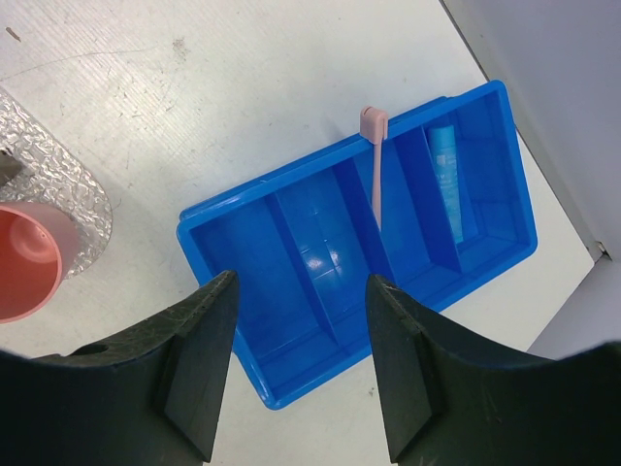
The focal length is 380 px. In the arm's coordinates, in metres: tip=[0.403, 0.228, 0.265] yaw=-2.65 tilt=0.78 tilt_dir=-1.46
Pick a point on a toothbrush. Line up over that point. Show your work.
Toothbrush: at (375, 170)
Where the gripper would land: (216, 212)
Offset right in the picture ≈ 0.140 m
Offset up in the picture ≈ 0.043 m
Picture right, in the arm's axes = (cos(yaw), sin(yaw)) = (cos(-2.65), sin(-2.65)) = (-0.882, -0.472)
Picture up, in the arm's axes = (-sin(yaw), cos(yaw)) = (0.472, -0.882)
Move = offset right · picture right + offset up · picture up = 0.140 · (-0.882, -0.472) + 0.043 · (0.472, -0.882) = (-0.103, -0.104) m
Goal = tip + move = (0.403, 0.228) + (-0.103, -0.104) = (0.300, 0.124) m
Distance to move = √((-0.103)² + (-0.104)²) = 0.146 m
Lined up before moving (within 0.02 m)? 0.146 ≥ 0.02, so no
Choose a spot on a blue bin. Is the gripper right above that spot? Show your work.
Blue bin: at (291, 359)
Where the gripper would land: (216, 212)
Offset right in the picture ≈ 0.069 m
Offset up in the picture ≈ -0.155 m
Picture right, in the arm's axes = (cos(yaw), sin(yaw)) = (cos(-2.65), sin(-2.65)) = (-0.882, -0.472)
Picture up, in the arm's axes = (-sin(yaw), cos(yaw)) = (0.472, -0.882)
Move = offset right · picture right + offset up · picture up = 0.069 · (-0.882, -0.472) + (-0.155) · (0.472, -0.882) = (-0.134, 0.104) m
Goal = tip + move = (0.403, 0.228) + (-0.134, 0.104) = (0.269, 0.332) m
Distance to move = √((-0.134)² + 0.104²) = 0.170 m
Lined up (within 0.02 m)? 0.170 ≥ 0.02, so no
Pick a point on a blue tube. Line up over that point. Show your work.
Blue tube: at (447, 175)
Where the gripper would land: (216, 212)
Offset right in the picture ≈ 0.258 m
Offset up in the picture ≈ 0.039 m
Picture right, in the arm's axes = (cos(yaw), sin(yaw)) = (cos(-2.65), sin(-2.65)) = (-0.882, -0.472)
Picture up, in the arm's axes = (-sin(yaw), cos(yaw)) = (0.472, -0.882)
Move = offset right · picture right + offset up · picture up = 0.258 · (-0.882, -0.472) + 0.039 · (0.472, -0.882) = (-0.209, -0.156) m
Goal = tip + move = (0.403, 0.228) + (-0.209, -0.156) = (0.194, 0.072) m
Distance to move = √((-0.209)² + (-0.156)²) = 0.261 m
Lined up before moving (within 0.02 m)? 0.261 ≥ 0.02, so no
